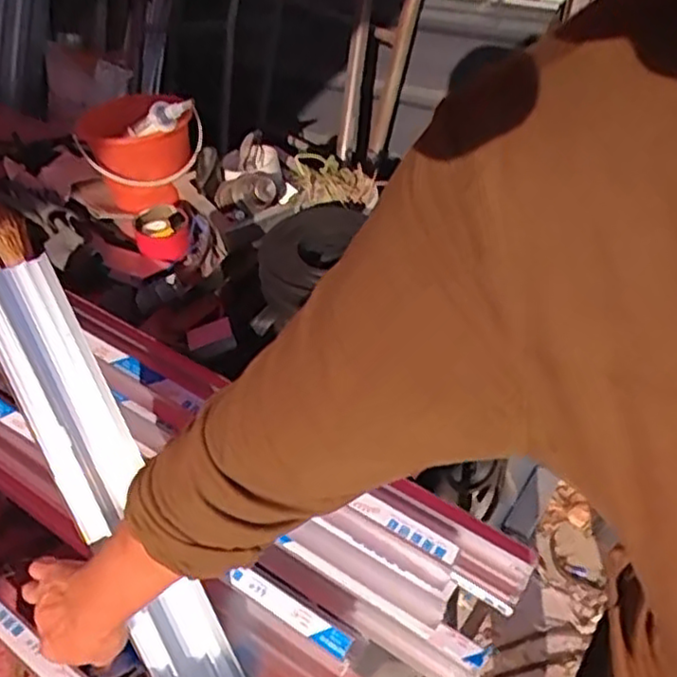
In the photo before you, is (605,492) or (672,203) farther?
(605,492)

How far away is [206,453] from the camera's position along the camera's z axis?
40.1cm

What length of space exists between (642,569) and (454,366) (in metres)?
0.11

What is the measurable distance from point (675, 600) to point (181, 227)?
1.11 metres

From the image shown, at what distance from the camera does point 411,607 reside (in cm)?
68.4

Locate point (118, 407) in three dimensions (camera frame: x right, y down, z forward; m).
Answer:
(-0.271, 0.084, 0.854)

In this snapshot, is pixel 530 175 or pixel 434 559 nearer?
pixel 530 175

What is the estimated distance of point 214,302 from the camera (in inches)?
44.53

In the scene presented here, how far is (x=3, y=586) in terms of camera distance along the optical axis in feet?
2.60

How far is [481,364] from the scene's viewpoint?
0.889 ft

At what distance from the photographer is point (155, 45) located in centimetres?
220.5

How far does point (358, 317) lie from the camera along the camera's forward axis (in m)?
0.29

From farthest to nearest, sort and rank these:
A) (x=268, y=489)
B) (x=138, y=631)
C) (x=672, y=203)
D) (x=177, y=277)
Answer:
(x=177, y=277), (x=138, y=631), (x=268, y=489), (x=672, y=203)

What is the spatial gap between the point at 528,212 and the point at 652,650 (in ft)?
0.92

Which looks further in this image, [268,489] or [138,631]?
[138,631]

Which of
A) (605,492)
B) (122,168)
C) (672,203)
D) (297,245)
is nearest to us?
(672,203)

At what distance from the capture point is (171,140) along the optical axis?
1.26 metres

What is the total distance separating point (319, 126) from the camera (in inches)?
83.71

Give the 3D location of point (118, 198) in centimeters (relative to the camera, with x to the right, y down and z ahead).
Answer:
(-41.5, -26.4, 131.3)

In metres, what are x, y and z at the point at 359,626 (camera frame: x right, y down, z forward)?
(0.022, 0.296, 0.715)

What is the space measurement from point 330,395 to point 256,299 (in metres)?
0.84

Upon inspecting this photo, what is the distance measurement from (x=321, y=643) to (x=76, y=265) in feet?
2.72

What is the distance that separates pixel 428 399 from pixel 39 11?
7.145ft
